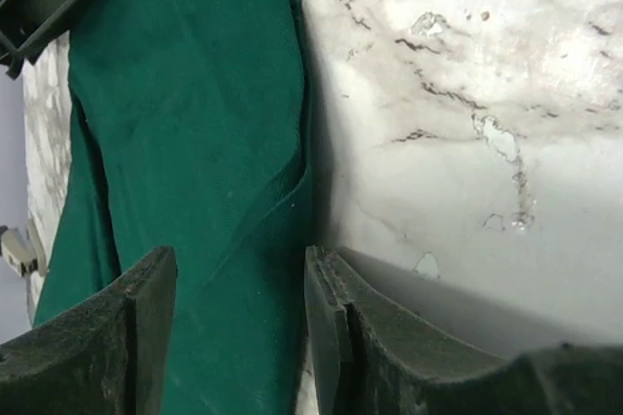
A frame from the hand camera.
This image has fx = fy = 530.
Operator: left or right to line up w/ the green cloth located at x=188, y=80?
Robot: The answer is left.
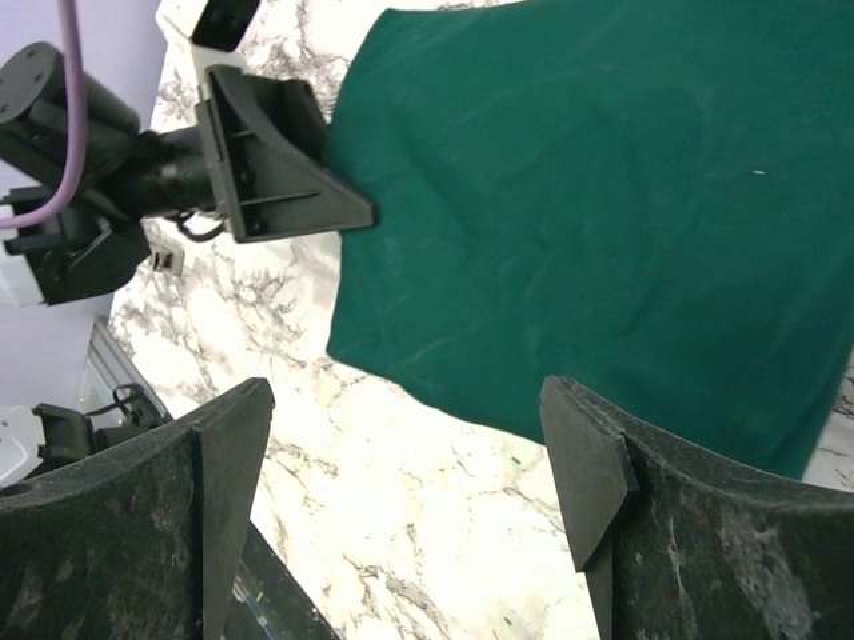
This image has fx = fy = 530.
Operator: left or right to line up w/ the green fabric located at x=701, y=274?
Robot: The answer is right.
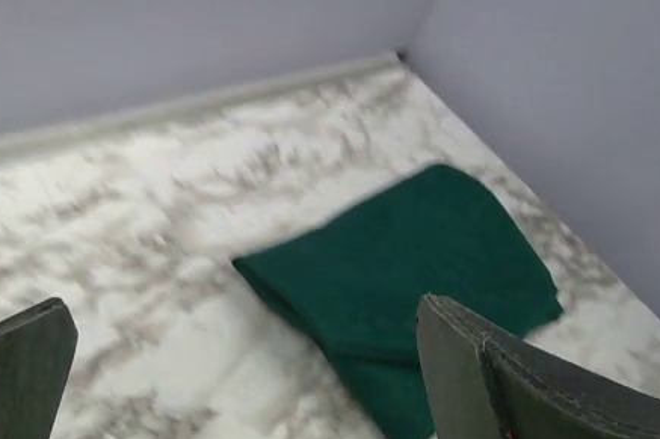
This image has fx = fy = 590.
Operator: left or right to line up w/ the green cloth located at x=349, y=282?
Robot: The answer is right.
